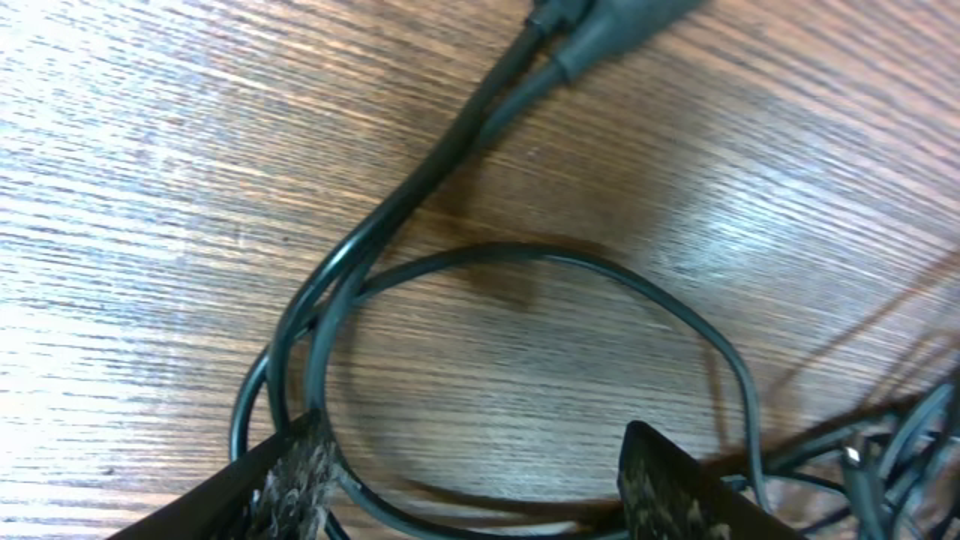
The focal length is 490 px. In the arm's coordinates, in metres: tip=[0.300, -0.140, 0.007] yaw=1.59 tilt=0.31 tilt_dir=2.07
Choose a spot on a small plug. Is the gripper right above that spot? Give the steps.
Small plug: at (621, 23)
Where the gripper would land: (452, 387)
Error right in the image ≈ 0.036 m
Error up in the image ≈ 0.078 m
Image right, in the arm's axes = (cos(yaw), sin(yaw)) = (cos(1.59), sin(1.59)) = (-0.019, 1.000)
Image up, in the arm's axes = (-sin(yaw), cos(yaw)) = (-1.000, -0.019)
Move = error right × image right + error up × image up = 0.036 × (-0.019, 1.000) + 0.078 × (-1.000, -0.019) = (-0.079, 0.035) m
Goal = tip + move = (0.300, -0.140) + (-0.079, 0.035) = (0.221, -0.105) m
Distance to move = √((-0.079)² + 0.035²) = 0.086 m
Lined up (within 0.02 m)? 0.086 ≥ 0.02, so no
